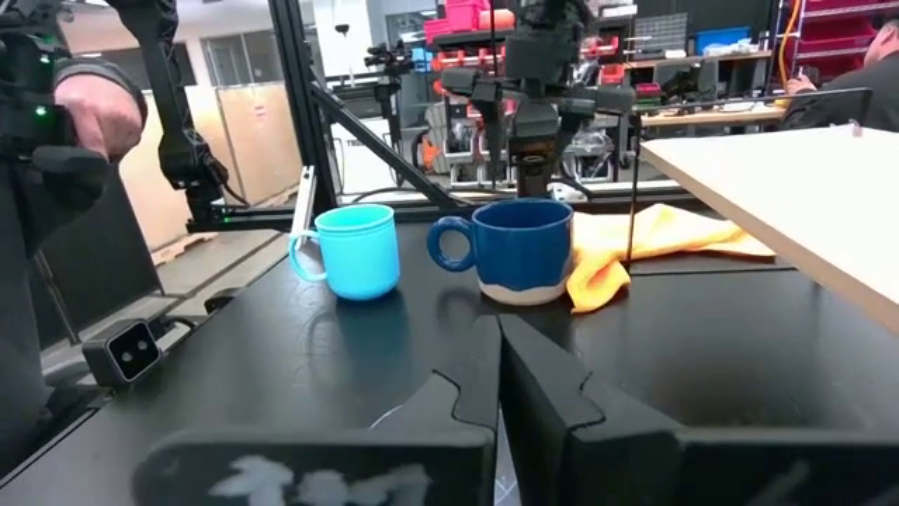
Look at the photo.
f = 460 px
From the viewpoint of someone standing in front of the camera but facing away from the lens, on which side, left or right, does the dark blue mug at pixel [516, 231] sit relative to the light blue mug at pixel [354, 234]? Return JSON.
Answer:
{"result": "right"}
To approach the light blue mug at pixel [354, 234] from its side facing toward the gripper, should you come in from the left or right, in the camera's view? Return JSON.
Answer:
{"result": "right"}
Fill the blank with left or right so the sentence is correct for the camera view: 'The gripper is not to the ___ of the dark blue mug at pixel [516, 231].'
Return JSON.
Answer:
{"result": "right"}
